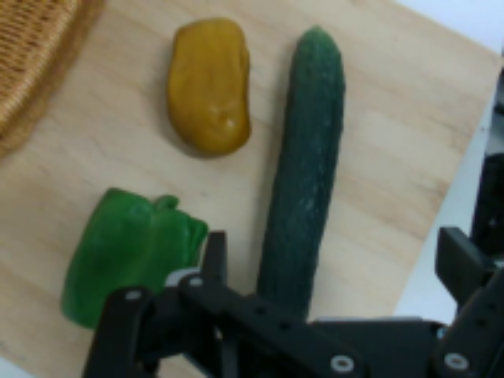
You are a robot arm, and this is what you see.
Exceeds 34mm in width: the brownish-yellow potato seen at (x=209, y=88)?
yes
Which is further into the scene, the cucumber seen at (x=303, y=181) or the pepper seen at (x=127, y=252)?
cucumber
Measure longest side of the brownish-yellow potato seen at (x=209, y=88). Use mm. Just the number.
88
